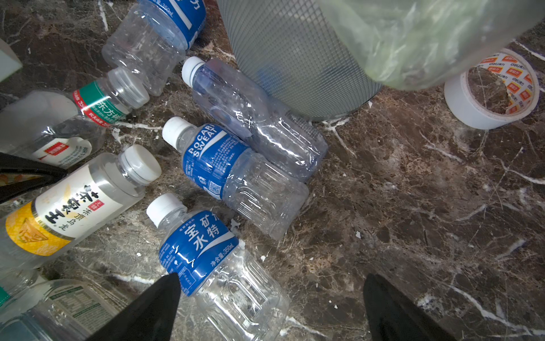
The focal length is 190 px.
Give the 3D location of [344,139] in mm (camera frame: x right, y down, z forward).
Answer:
(95, -44, 244)

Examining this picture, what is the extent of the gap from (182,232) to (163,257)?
0.026 meters

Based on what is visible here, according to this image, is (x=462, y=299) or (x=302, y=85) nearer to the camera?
(x=302, y=85)

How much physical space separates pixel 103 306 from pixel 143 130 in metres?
0.189

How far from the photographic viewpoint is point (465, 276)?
0.218m

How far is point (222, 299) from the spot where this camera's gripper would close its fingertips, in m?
0.093

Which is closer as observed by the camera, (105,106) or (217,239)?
(217,239)

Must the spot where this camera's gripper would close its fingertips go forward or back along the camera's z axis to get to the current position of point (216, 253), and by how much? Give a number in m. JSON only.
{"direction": "forward", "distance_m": 0.073}

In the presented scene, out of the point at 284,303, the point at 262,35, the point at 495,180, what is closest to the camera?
the point at 262,35

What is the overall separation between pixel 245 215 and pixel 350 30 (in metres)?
0.152

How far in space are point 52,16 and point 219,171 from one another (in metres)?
0.351

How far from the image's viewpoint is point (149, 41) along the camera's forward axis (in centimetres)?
20.6

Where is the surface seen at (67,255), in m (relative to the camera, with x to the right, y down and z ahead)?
(-0.239, 0.087, 0.224)

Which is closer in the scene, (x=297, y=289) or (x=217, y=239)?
(x=217, y=239)

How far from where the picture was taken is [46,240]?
179 millimetres

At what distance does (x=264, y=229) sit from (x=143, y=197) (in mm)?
146

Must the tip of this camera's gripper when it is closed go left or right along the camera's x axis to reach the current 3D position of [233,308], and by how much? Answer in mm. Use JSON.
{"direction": "left", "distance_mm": 30}

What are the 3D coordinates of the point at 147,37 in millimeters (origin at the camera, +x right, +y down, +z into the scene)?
(-132, -139, 205)

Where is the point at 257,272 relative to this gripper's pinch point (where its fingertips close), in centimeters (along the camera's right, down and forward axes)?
(-1.1, 4.1, 9.9)

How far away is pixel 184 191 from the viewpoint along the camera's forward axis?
0.773ft

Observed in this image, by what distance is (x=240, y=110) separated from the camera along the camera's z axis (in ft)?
0.649

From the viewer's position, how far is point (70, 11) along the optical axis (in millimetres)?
275

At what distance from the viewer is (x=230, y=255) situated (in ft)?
0.587

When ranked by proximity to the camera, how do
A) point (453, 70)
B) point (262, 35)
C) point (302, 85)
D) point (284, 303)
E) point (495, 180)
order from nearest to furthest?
1. point (453, 70)
2. point (262, 35)
3. point (302, 85)
4. point (284, 303)
5. point (495, 180)

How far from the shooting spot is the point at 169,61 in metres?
0.230

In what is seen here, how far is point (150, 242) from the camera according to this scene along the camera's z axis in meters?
0.227
